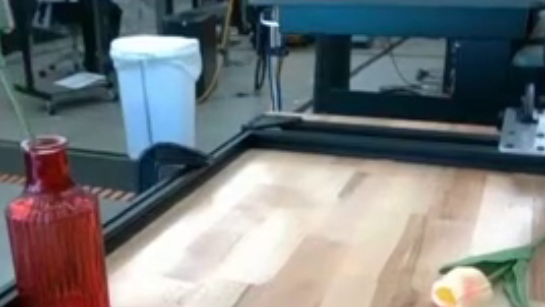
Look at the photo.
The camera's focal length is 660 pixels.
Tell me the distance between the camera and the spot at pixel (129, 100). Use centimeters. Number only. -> 319
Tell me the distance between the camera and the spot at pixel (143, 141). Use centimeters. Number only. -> 327
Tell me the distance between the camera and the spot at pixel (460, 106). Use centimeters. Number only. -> 109
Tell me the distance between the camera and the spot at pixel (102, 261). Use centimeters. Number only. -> 42
